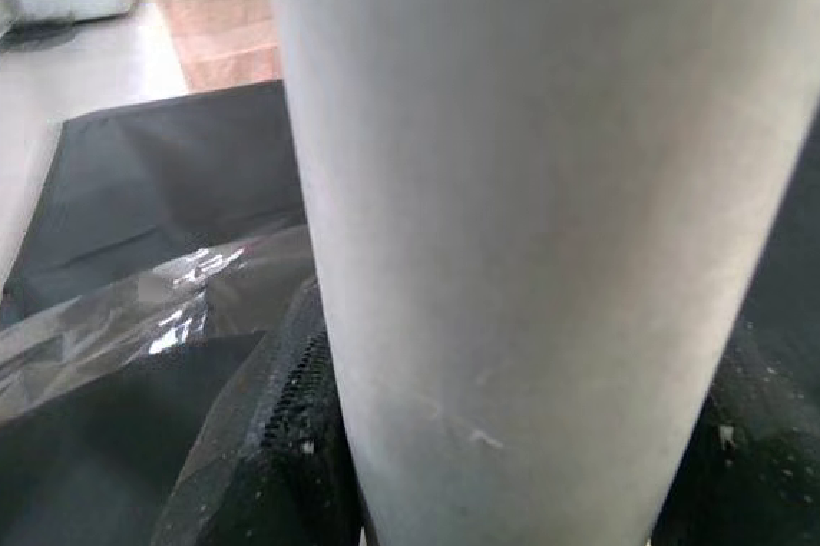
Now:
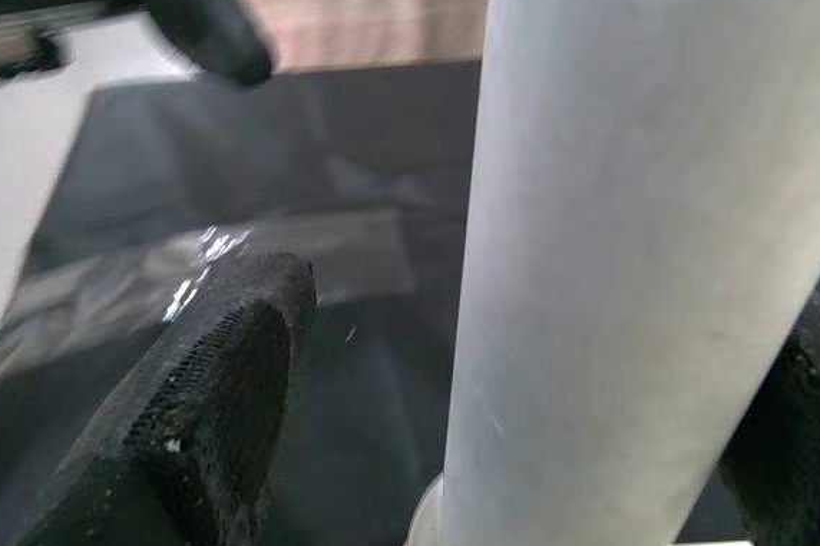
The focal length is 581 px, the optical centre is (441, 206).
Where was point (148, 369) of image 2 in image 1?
on the gripper
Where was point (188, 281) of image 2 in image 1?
[182, 308]
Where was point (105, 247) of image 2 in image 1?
[86, 283]
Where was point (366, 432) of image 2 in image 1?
hidden
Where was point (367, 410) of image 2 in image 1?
hidden
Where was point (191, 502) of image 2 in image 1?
on the gripper
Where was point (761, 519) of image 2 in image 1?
on the gripper
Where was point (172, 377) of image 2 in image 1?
on the gripper
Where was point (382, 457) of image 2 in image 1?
hidden
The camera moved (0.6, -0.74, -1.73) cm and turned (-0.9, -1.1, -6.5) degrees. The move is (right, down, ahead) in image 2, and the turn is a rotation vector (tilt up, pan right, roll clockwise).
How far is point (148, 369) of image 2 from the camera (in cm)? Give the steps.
In image 1: it moves with the camera, so can't triangulate
Estimated depth ≈ 6.6 cm
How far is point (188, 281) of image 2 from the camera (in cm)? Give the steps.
In image 1: (182, 308)
Lens distortion: small
With the camera's turn undone = (182, 308) rotated by (0.9, 1.1, 6.5) degrees = (187, 269)
Parallax in y = 269 − 281 = -12 px
Pixels from centre = 269 − 206 = 63 px
Depth = (focal length × move down − pixels from centre × move ahead) ÷ parallax = (581 × (-0.74) − 63 × (-1.73)) ÷ (-12) = (-429.94 − (-108.99)) ÷ (-12) = -320.95 ÷ (-12) = 26.7 cm
